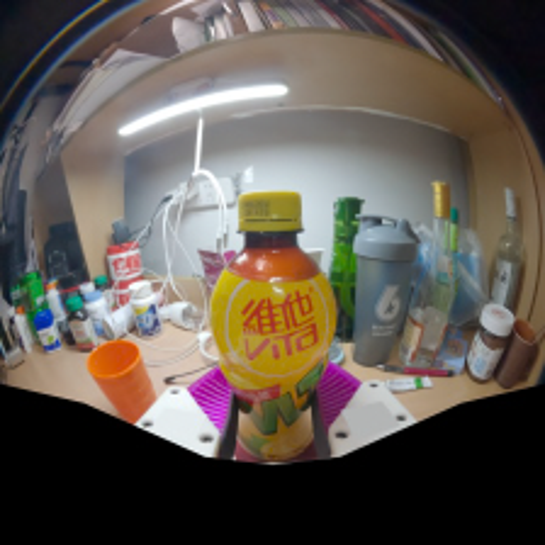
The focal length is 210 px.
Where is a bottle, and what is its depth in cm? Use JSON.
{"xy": [271, 317], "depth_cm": 7.0}
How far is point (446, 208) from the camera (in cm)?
20.2
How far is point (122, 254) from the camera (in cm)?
43.1
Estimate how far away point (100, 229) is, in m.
0.43
